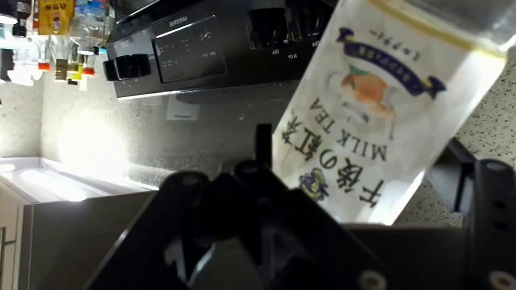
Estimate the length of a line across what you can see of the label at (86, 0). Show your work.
True size ≈ 7.6 cm
Edges: (75, 0), (106, 2)
Apparent size = √((106 - 75)² + (2 - 0)²) = 31 px
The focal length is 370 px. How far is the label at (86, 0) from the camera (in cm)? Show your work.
Depth = focal length · true size / apparent size = 370 · 7.6 / 31 = 90.7 cm
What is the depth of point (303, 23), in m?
0.426
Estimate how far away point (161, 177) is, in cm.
101.4
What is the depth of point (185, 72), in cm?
70.6
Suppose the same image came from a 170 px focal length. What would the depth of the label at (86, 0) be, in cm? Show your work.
Depth = focal length · true size / apparent size = 170 · 7.6 / 31 = 41.7 cm
